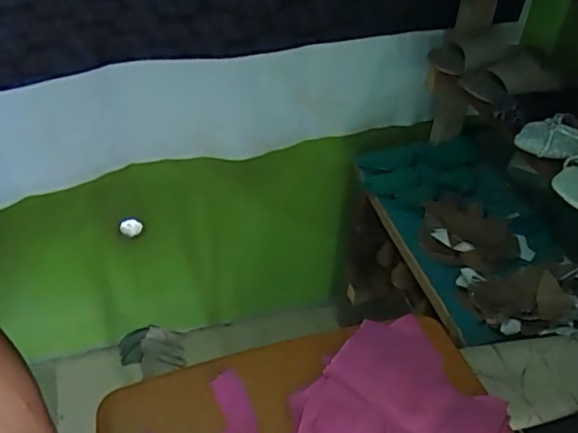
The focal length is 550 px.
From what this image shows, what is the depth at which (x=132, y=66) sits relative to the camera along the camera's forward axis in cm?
102.6

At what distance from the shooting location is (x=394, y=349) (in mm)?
730

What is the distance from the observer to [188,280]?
57.73 inches

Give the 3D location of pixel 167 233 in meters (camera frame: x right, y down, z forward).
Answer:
(-0.296, 0.040, 1.348)

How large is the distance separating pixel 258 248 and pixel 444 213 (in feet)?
1.882

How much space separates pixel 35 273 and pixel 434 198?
3.215 ft

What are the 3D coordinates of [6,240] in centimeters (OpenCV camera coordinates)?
(-68.5, 5.7, 134.4)

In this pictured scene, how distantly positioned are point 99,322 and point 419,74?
99.7cm

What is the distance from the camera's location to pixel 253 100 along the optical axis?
1.131 meters

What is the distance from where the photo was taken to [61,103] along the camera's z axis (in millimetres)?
1019

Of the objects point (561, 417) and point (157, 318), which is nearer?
point (561, 417)

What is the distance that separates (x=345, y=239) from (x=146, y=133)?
0.574 metres

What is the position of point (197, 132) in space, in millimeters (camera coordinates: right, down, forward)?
(-191, -176, 1145)

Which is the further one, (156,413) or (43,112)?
(43,112)

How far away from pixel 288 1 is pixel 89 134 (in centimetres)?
46.4

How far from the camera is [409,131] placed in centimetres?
124.0

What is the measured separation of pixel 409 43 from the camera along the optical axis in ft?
3.426

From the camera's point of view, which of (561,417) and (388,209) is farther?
(388,209)

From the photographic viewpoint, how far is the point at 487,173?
1145 mm

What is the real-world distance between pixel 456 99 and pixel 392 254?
35.6 cm

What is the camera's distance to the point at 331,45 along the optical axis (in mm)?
1061

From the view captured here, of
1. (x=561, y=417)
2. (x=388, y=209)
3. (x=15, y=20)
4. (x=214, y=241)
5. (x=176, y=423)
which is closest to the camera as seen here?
(x=176, y=423)

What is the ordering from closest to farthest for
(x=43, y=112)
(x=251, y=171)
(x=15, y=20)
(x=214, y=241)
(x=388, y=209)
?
(x=15, y=20) → (x=43, y=112) → (x=388, y=209) → (x=251, y=171) → (x=214, y=241)
